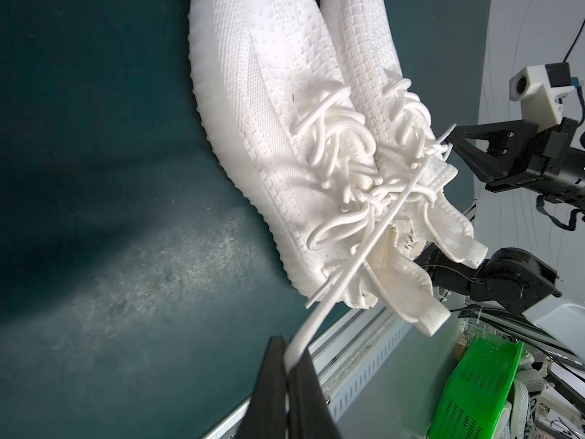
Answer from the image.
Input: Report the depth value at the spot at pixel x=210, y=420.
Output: 0.186 meters.
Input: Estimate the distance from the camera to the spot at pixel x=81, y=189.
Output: 0.112 meters.
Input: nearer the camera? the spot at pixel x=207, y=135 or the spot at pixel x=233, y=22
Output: The spot at pixel x=233, y=22.
